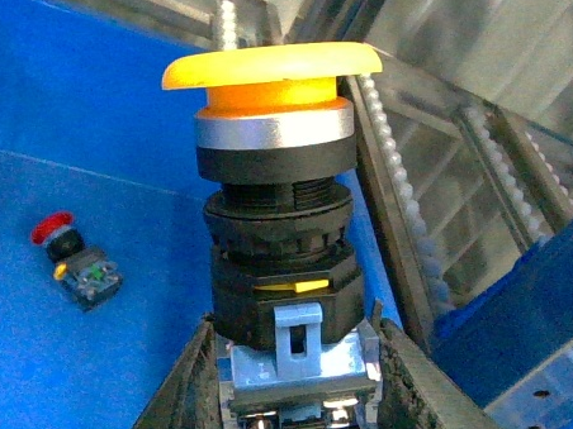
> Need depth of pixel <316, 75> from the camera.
Approx. 7.7 cm.
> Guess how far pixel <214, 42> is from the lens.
Approx. 86.0 cm.
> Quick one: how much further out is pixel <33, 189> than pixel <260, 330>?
Approx. 38.5 cm.
